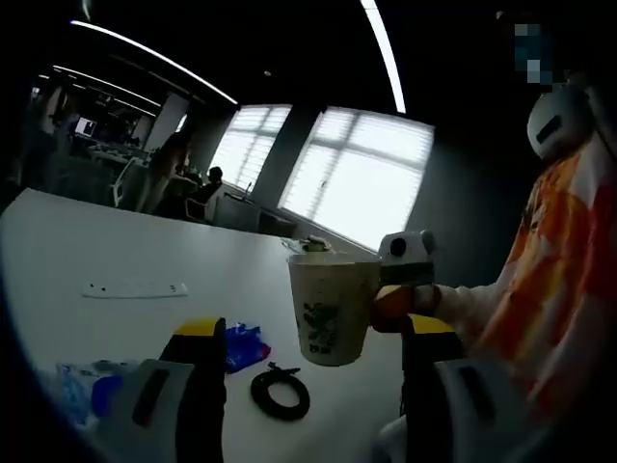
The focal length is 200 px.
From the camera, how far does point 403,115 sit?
7.403ft

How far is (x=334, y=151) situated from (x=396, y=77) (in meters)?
1.41

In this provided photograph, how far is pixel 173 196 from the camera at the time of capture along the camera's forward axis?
2417 millimetres

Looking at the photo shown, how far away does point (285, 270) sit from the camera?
965 mm

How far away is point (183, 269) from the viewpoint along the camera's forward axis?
526 mm

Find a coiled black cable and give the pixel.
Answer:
(281, 393)

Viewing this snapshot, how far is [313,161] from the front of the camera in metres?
2.85

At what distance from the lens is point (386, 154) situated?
236.1 cm

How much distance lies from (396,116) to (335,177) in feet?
4.12

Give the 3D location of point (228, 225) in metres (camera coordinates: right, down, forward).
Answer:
(-0.640, -0.029, 1.418)

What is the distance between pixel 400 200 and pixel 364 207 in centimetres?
45.2

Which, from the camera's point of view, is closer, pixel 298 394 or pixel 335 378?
pixel 298 394

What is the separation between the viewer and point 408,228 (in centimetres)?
209.3

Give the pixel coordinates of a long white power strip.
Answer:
(134,288)

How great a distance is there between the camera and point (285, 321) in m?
0.54

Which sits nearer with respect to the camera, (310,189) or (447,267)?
(447,267)

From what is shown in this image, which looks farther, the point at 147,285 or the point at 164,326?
the point at 147,285

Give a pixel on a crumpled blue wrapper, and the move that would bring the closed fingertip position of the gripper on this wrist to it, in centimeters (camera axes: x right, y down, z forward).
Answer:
(244,345), offset (-14.1, 18.8, 22.6)

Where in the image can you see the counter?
(116, 241)

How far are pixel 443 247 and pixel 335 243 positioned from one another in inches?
51.59

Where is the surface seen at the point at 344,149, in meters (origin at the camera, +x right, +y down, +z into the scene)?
(0.420, -1.091, 2.645)
